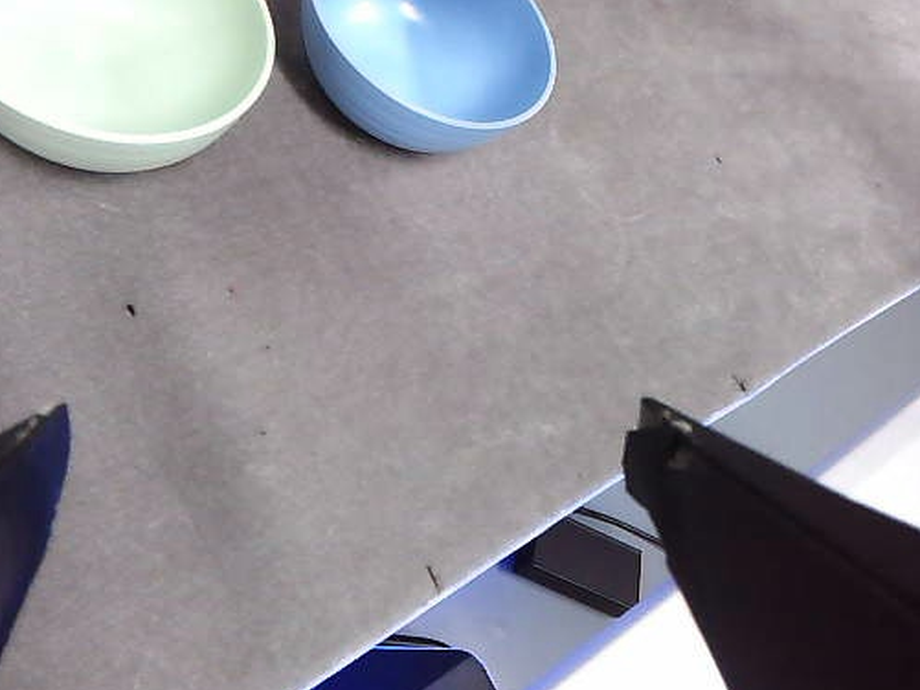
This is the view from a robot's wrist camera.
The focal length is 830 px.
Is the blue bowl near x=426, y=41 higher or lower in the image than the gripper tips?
higher

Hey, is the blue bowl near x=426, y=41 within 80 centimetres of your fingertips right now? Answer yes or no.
yes

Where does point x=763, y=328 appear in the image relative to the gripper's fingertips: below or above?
above

